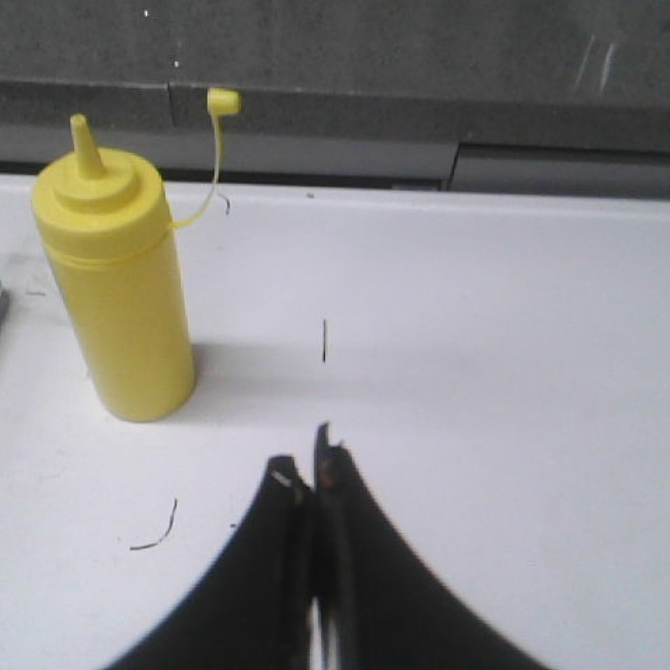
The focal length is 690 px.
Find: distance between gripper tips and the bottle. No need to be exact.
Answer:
24 cm
